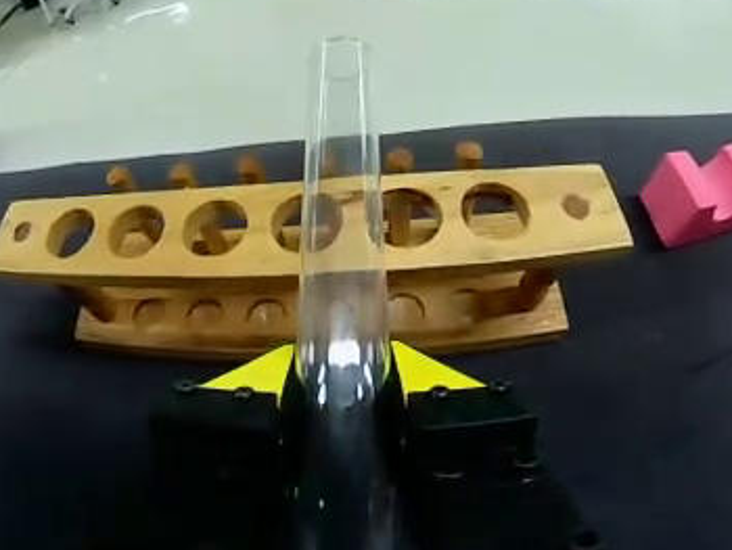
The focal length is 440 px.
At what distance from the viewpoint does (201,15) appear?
1860 mm

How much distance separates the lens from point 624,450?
6.57 inches

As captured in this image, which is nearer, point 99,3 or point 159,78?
point 159,78

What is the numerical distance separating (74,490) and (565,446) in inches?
8.91

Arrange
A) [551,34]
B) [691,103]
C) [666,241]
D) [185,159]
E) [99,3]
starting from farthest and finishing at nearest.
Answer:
[99,3], [551,34], [691,103], [185,159], [666,241]

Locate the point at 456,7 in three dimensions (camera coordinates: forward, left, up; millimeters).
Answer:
(1800, -451, 1259)

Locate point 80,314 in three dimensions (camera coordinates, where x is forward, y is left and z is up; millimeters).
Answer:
(197, 148, -28)

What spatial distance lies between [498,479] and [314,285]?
0.059 m

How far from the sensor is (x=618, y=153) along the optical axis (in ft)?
0.825

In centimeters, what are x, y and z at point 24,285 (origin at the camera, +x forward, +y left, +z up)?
(21.8, 21.3, -1.8)

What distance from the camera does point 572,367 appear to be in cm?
18.9

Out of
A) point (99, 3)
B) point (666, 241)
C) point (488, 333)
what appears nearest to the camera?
point (488, 333)

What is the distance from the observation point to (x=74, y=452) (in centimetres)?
17.2

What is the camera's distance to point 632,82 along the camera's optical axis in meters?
1.512

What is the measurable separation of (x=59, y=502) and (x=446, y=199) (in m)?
0.226

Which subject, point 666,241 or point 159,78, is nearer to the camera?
point 666,241

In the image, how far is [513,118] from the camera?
55.71 inches

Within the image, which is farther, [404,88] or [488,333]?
[404,88]

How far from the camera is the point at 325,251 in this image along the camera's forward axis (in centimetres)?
10.6

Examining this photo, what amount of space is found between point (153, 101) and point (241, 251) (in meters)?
1.742

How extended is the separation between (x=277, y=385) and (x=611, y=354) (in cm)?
17.1

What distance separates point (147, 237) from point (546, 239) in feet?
0.445

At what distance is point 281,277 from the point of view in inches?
5.02
